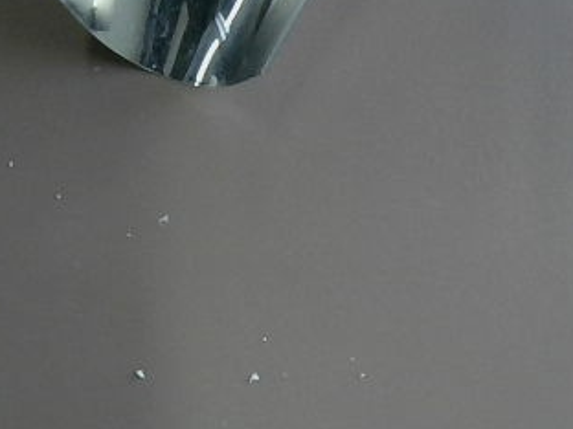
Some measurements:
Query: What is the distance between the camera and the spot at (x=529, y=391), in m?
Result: 0.289 meters
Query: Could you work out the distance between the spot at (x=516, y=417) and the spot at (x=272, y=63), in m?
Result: 0.148 meters
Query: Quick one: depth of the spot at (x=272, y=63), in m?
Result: 0.284 meters
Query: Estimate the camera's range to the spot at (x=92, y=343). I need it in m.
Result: 0.297 meters
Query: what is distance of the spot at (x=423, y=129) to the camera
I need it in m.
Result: 0.284 meters
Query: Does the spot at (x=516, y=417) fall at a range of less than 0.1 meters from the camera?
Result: no
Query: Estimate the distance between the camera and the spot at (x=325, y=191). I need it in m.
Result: 0.288 meters
